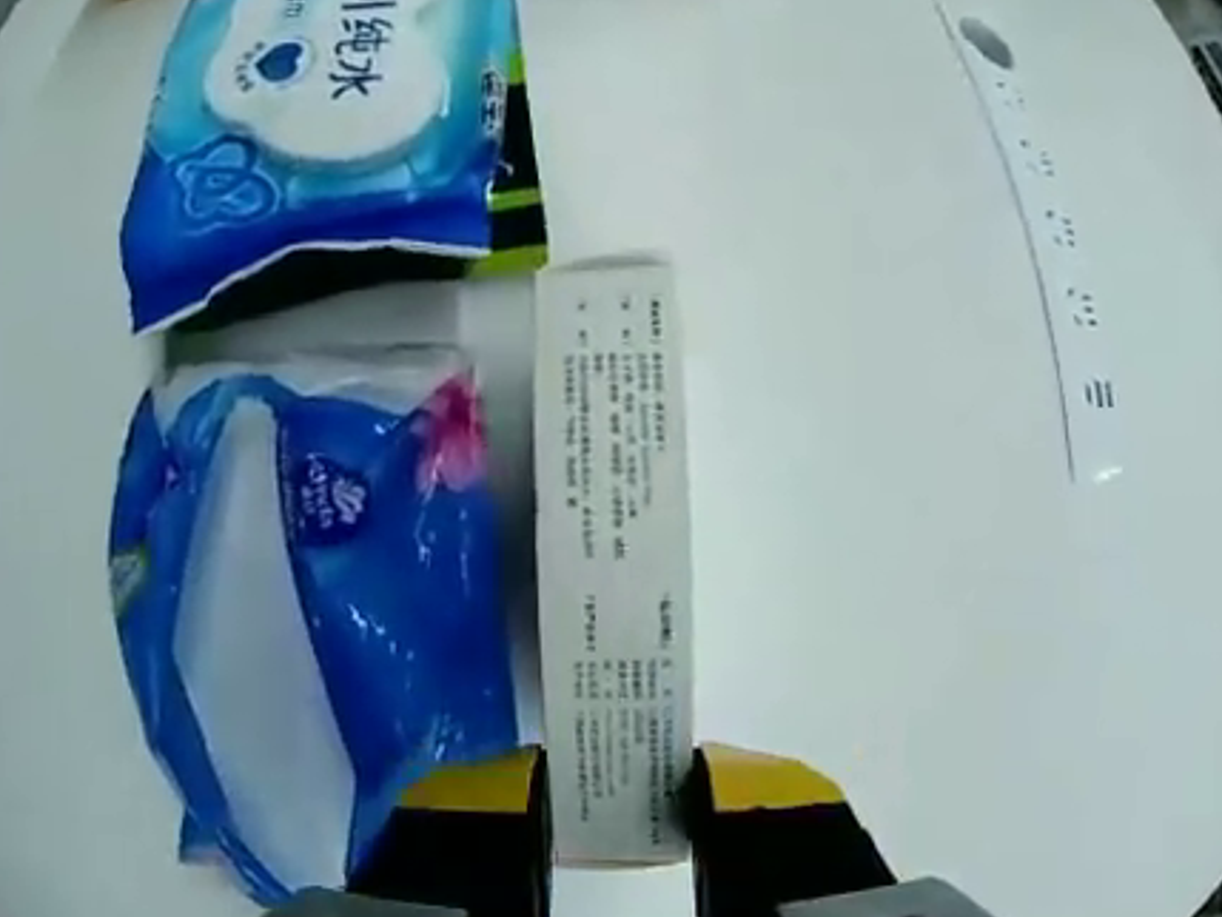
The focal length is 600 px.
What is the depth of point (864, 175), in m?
0.195
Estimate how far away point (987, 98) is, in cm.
21.8
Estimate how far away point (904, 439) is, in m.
0.190
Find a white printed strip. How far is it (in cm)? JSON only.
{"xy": [613, 582], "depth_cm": 10.6}
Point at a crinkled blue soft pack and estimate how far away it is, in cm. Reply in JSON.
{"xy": [306, 525], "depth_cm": 10.4}
